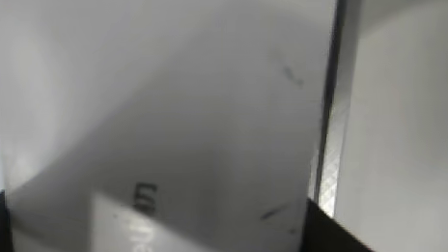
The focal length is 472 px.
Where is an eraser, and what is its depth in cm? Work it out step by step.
Pixel: (161, 96)
Edges: (2, 134), (317, 134)
Size in the image = 317 − 2 = 315 px
True size ≈ 5.9 cm
Depth = focal length × true size / size in the image = 472 × 5.9 / 315 = 8.8 cm
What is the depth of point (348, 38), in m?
0.150
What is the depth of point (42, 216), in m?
0.096
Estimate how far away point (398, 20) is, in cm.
14.9
